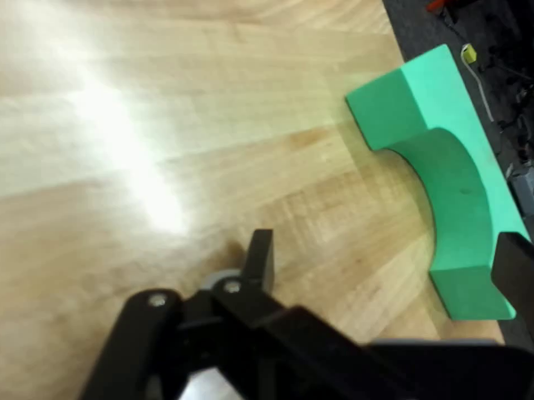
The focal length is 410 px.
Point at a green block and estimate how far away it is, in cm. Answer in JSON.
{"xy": [415, 115], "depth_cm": 20.9}
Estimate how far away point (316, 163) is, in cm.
19.9
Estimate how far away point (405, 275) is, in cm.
23.1
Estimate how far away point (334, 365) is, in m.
0.079
